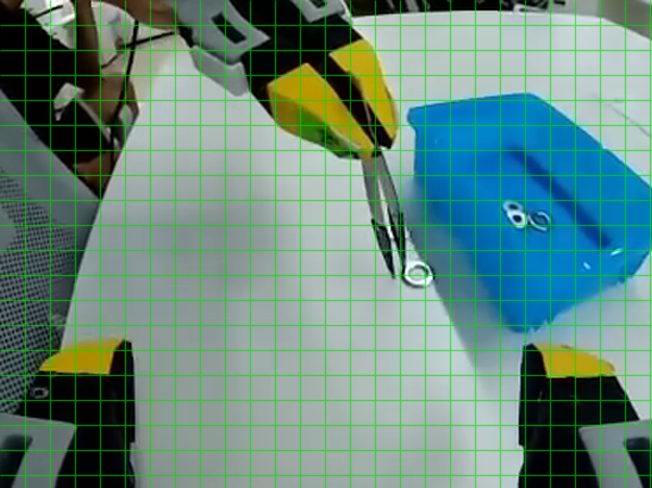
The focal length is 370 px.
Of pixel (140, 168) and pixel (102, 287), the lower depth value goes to pixel (102, 287).
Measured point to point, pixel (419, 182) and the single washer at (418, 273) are 85 millimeters apart.
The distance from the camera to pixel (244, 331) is 198 millimeters.
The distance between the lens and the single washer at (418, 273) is 216 millimeters.
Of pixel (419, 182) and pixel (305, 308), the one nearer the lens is pixel (305, 308).
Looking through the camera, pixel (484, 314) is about 191 millimeters away.
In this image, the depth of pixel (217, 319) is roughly 204 millimeters.
